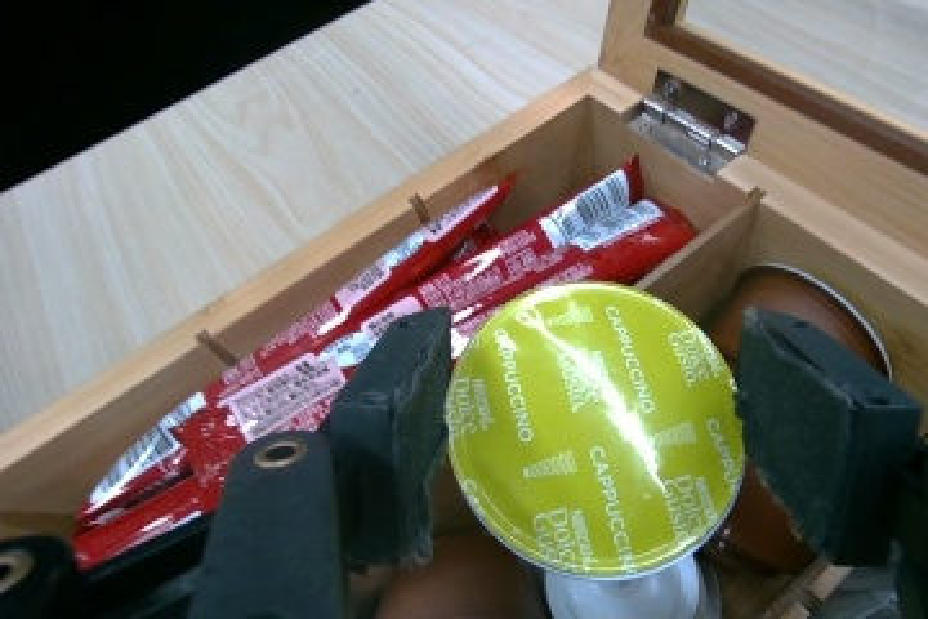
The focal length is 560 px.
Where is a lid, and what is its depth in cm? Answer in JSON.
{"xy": [596, 442], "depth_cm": 8.3}
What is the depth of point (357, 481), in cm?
6.7
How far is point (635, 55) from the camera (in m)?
0.180
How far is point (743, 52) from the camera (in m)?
0.159
